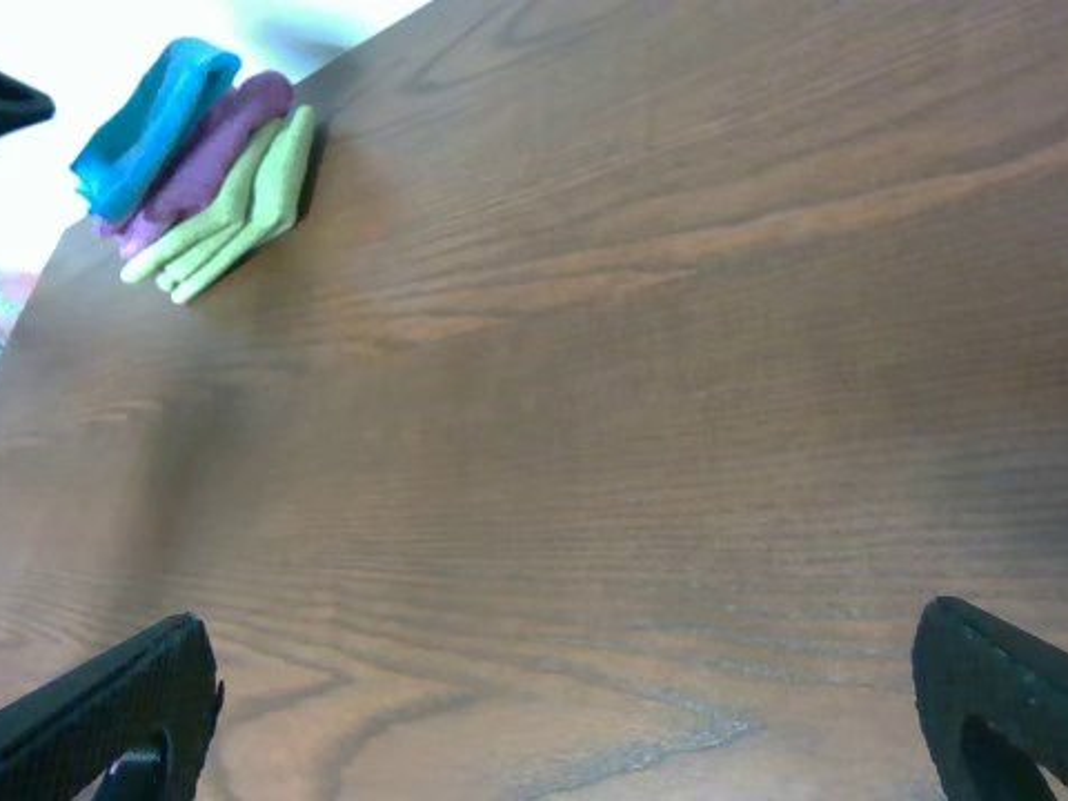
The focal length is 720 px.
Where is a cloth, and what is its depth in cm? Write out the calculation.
Pixel: (141, 136)
Edges: (89, 204), (211, 46)
Span in the image = √((211 - 89)² + (204 - 46)²) = 200 px
Physical span ≈ 15.5 cm
Depth = focal length · physical span / span in the image = 720 · 15.5 / 200 = 55.8 cm
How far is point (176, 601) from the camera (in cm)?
43.9
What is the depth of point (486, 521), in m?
0.32
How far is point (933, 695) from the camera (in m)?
0.09
